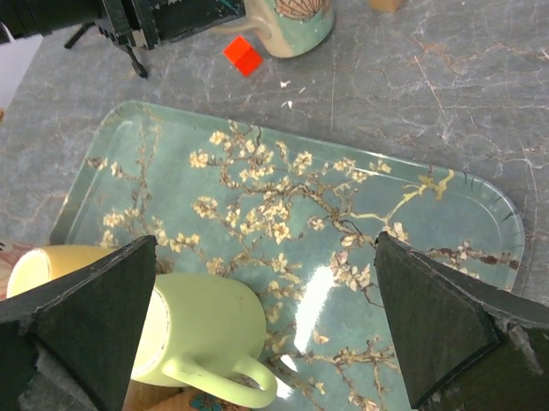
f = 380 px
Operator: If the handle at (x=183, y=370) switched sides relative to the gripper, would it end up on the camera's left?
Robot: No.
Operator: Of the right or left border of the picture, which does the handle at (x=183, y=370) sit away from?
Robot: Right.
